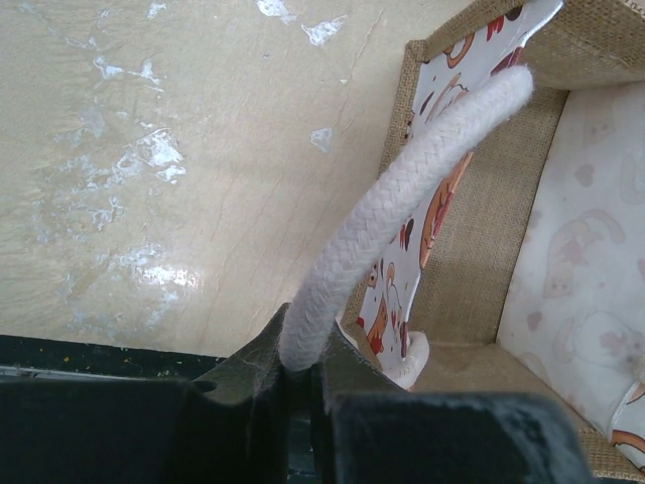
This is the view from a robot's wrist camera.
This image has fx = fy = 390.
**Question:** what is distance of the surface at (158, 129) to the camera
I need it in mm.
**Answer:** In this image, the depth of the surface at (158, 129) is roughly 265 mm.

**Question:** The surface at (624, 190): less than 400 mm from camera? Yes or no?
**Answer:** yes

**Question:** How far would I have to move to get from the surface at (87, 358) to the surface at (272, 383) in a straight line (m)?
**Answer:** The segment joining the surface at (87, 358) and the surface at (272, 383) has a length of 0.293 m.

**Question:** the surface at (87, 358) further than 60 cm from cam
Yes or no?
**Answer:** no

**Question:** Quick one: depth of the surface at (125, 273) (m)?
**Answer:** The camera sees the surface at (125, 273) at a depth of 0.285 m.

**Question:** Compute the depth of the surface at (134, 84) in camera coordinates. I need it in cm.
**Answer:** Along the camera's viewing axis, the surface at (134, 84) is 25.7 cm out.

